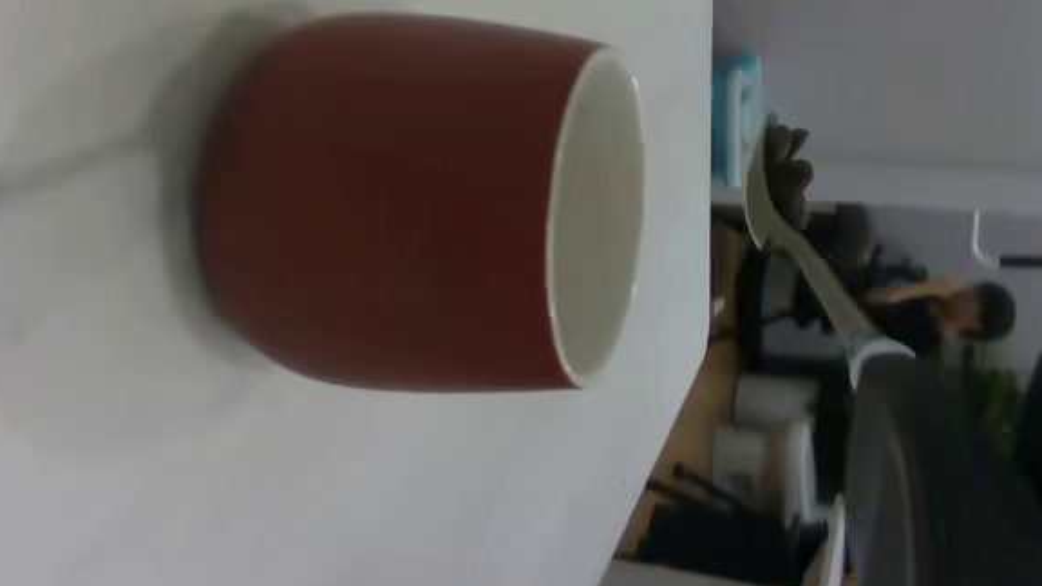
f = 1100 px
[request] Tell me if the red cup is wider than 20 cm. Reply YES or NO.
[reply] NO
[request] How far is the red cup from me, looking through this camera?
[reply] approx. 21.5 cm
